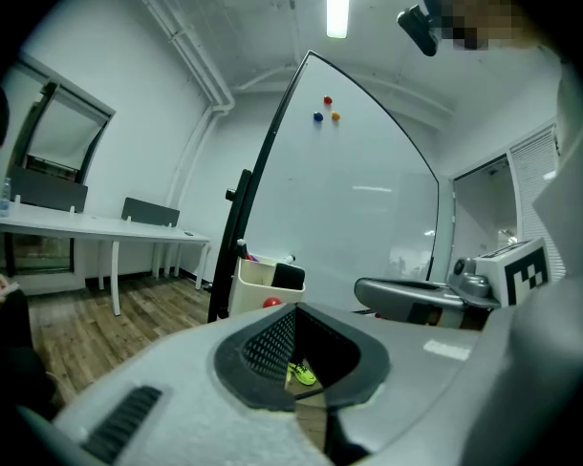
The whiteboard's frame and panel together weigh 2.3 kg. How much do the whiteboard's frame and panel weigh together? Together they weigh 2.3 kg.
Estimate how far the dark eraser near column 289, row 277 lies from point column 222, row 132 in the physical scene. (Unit: metres) A rough figure will do. Use a full sentence. The Euclidean distance from point column 222, row 132 to the dark eraser near column 289, row 277 measures 2.60 m.
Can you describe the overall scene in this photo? This is a wide-angle view of a white-walled room with a wood-look floor and a large whiteboard standing in the middle. Long white tables with dark panels stand along the left side by a window, and a pale container holding several items sits near the board. Grey and black parts of the gripper fill the foreground.
Would you say point column 222, row 132 lies more than 0.8 m from where the camera is? Yes.
Compute the norm of the vector from point column 318, row 115 to point column 330, row 195. (Unit: metres) A rough figure will do. Use a full sentence. The distance from point column 318, row 115 to point column 330, row 195 is 0.23 m.
Is the dark eraser near column 289, row 277 nearer than 0.11 m to the camera or not? No.
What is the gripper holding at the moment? Nothing that can be seen.
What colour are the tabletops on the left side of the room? The tabletops on the left are white.
